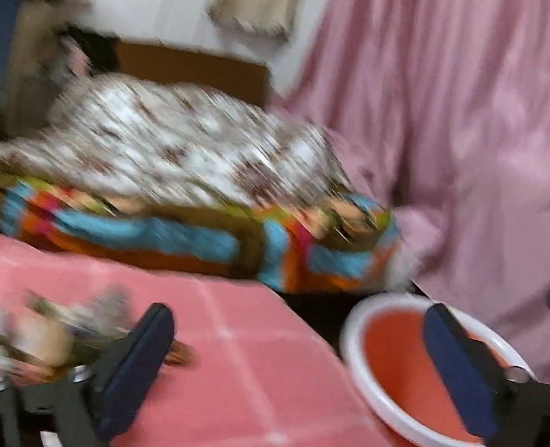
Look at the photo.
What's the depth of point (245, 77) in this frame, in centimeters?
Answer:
242.9 cm.
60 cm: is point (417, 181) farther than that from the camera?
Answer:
Yes.
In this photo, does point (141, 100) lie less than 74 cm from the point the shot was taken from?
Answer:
No.
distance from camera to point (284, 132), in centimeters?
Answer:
134.5 cm.
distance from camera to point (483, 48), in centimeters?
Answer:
70.4 cm.
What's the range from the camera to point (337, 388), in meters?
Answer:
0.249 m.
